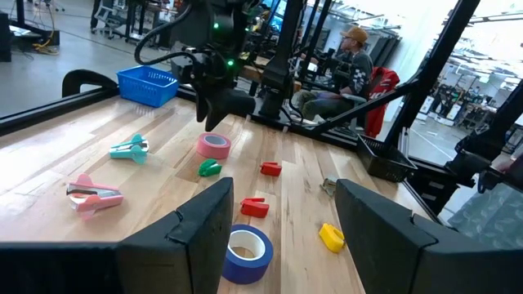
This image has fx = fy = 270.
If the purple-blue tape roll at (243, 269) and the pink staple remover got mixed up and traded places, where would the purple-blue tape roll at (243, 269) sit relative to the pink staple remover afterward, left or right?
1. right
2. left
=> 2
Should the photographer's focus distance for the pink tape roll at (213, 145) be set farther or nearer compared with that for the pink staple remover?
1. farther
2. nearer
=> 1
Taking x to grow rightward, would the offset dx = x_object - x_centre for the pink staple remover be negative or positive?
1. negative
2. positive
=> 1
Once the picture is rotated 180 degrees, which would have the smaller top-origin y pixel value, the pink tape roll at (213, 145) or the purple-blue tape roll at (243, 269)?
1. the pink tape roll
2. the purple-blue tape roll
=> 2
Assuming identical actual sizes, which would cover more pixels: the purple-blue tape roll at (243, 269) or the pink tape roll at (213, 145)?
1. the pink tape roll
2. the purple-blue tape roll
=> 2
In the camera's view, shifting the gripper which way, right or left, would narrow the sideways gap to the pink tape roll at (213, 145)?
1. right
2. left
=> 2
